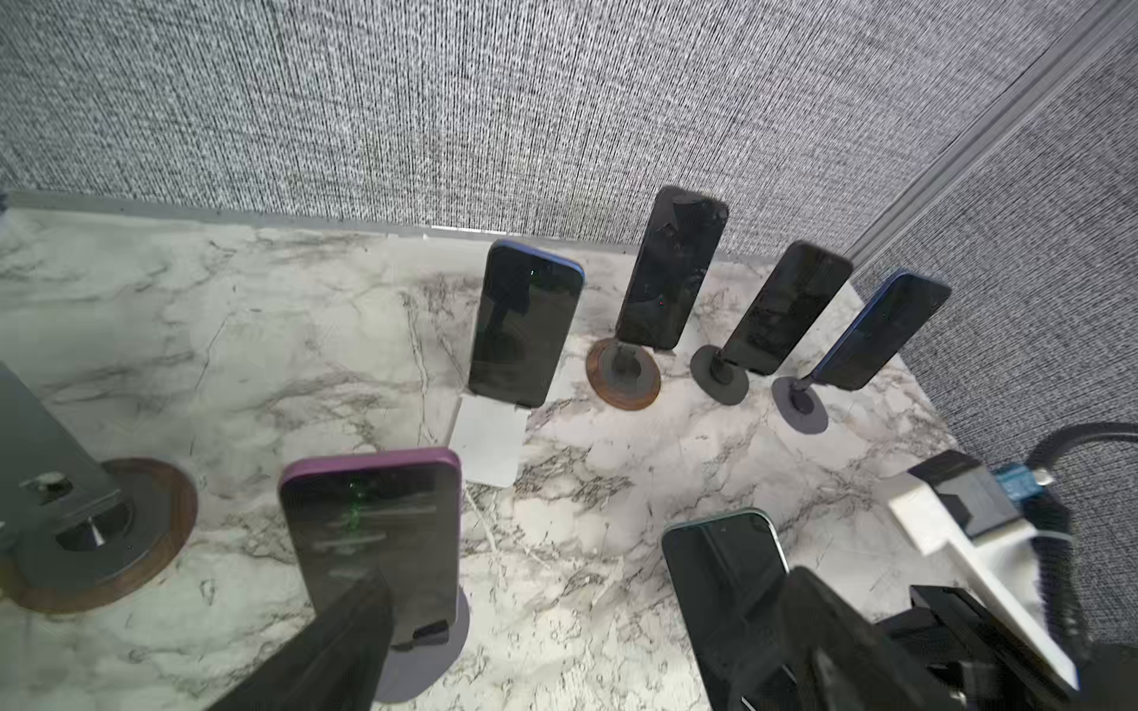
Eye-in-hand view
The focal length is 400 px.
- From the camera's viewpoint, should the tall phone at (x=689, y=215) be moved right or left to close the sideways gap to the blue phone at (x=907, y=300)?
- right
- Which object has less sideways clearance from the picture's left border, the tall phone at (x=689, y=215) or the blue phone at (x=907, y=300)?
- the tall phone
